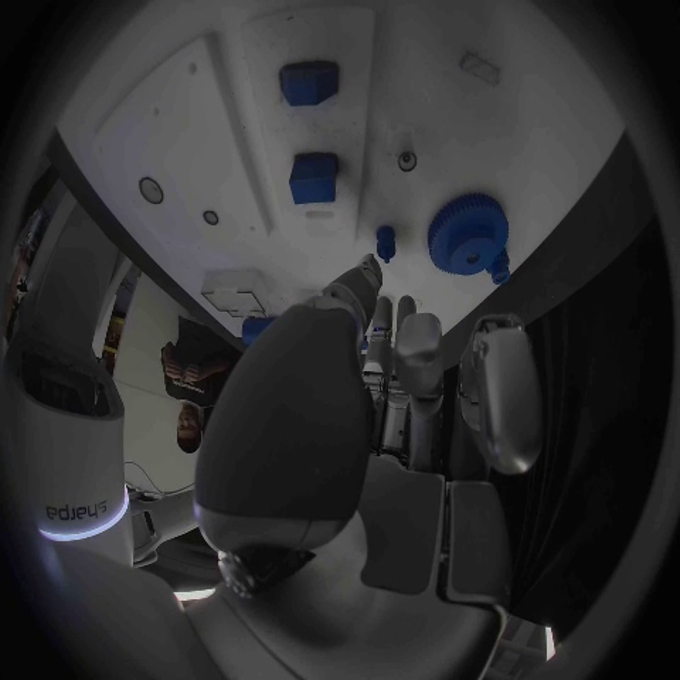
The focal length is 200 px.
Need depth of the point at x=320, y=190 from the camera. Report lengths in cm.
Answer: 8.1 centimeters.
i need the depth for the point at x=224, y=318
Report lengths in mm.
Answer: 273 millimeters.
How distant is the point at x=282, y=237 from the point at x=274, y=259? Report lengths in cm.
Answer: 2.8 centimeters.
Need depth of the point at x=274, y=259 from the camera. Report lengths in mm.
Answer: 162 millimeters.
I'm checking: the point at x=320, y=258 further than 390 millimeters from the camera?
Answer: No.
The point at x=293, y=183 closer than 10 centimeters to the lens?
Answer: Yes.
